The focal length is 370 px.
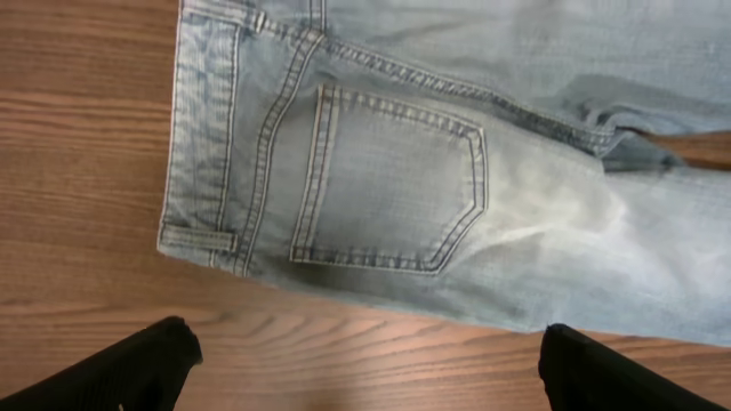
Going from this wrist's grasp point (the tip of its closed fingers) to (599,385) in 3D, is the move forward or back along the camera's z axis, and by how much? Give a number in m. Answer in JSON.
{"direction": "back", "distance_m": 0.023}

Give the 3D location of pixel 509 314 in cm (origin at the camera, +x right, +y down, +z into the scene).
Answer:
(11.9, 9.0, 30.8)

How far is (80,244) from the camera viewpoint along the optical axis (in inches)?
11.15

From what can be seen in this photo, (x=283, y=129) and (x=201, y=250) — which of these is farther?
(x=201, y=250)

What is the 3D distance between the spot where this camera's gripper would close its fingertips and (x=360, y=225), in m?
0.184

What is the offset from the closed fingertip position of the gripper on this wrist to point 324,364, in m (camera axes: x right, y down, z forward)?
(-0.035, 0.103, 0.224)

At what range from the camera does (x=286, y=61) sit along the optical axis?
9.96 inches

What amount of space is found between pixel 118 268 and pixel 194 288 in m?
0.060

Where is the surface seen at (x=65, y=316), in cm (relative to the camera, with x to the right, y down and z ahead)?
(-24.5, 9.0, 29.8)

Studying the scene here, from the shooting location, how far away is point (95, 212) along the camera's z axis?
0.277 m

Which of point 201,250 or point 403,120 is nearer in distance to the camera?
point 403,120

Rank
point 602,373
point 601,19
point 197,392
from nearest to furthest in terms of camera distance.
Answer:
point 602,373 < point 601,19 < point 197,392

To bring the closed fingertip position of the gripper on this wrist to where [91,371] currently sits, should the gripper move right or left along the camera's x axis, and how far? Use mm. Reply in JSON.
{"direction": "left", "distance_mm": 47}

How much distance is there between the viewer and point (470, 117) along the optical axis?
26.3 cm

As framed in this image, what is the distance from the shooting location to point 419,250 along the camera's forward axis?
0.932 ft

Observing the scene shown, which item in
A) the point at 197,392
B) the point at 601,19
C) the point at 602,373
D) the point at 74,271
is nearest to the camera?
the point at 602,373

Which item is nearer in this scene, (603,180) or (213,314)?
(603,180)

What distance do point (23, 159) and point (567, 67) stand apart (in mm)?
396

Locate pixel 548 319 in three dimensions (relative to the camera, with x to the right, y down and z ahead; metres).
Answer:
(0.153, 0.095, 0.310)

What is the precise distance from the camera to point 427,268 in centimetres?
29.0

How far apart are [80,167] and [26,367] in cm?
18.5

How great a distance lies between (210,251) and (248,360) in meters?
0.103

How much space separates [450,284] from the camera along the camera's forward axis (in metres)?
0.297

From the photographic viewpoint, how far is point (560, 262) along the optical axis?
0.291 meters

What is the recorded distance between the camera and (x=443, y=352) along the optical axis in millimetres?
321

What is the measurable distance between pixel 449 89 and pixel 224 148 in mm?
166

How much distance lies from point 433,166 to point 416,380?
7.60 inches
